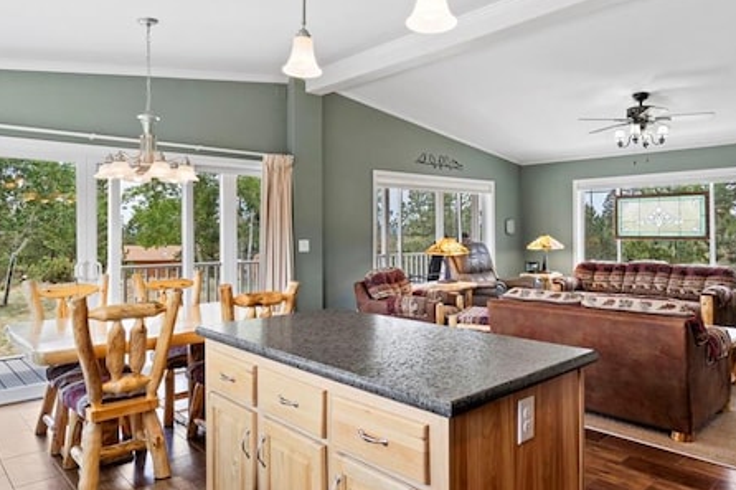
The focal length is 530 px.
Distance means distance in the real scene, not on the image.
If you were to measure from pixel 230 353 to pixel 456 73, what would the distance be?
13.8 feet

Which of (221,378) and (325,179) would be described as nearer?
(221,378)

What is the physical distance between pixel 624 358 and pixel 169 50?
426 cm

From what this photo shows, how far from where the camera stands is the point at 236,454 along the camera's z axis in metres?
2.13

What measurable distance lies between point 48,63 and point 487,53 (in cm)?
376

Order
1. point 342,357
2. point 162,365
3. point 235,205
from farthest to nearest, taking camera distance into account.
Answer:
point 235,205
point 162,365
point 342,357

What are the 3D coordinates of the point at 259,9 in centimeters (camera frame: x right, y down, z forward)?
(-76, -167, 376)

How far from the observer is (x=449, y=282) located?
6859mm

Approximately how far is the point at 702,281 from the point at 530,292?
3.65 metres

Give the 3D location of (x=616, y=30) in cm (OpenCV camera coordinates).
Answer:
(194, -168, 404)

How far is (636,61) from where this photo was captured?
14.8 feet

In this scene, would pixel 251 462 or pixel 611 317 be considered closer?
pixel 251 462

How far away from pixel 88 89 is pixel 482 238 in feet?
19.0

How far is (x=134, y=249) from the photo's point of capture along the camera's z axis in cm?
493

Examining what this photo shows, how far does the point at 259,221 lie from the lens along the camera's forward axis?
565 cm

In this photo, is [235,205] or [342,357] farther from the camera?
[235,205]

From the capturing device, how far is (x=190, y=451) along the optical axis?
10.9 ft

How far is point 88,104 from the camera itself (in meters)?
4.69

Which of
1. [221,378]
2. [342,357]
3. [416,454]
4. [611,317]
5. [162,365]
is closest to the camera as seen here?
[416,454]

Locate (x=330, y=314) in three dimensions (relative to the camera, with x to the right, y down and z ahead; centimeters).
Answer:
(-18, 35, 270)

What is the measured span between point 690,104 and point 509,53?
2320 mm

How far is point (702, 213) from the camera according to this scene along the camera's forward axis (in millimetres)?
7080

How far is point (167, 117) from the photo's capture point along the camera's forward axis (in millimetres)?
5108
